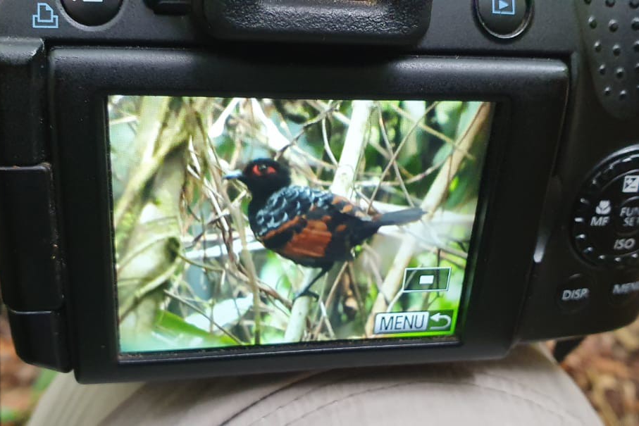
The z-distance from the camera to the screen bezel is one hundred sixty millimetres.
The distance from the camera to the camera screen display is one hundred seventy-four millimetres.
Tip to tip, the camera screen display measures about fifty-nine millimetres.
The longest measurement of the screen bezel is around seventy-five millimetres.
